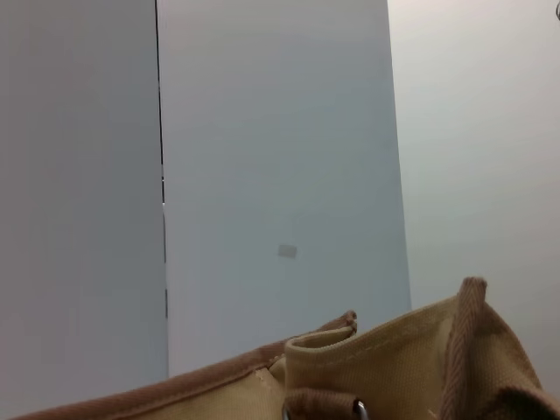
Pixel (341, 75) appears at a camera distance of 36.0 in.
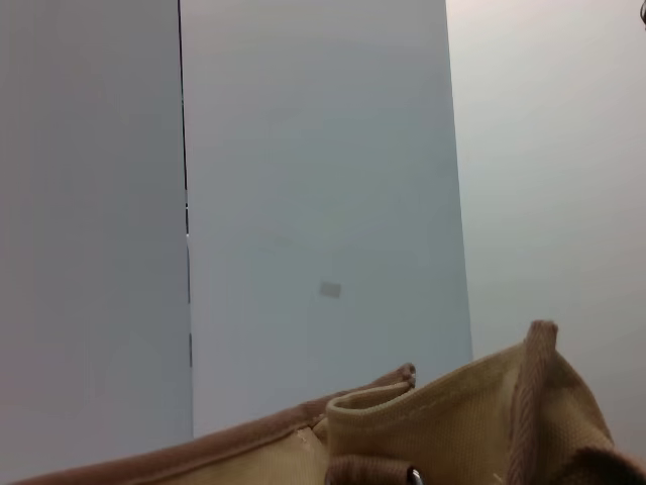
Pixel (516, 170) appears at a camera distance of 33.9 in.
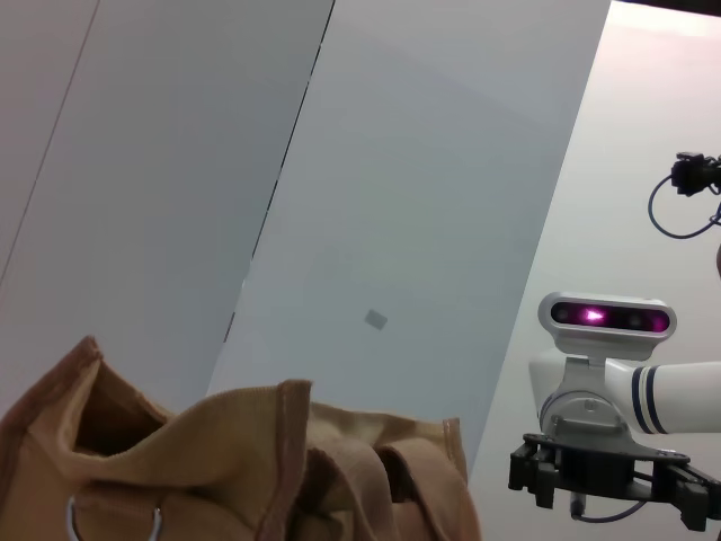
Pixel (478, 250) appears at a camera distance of 39.8 in.
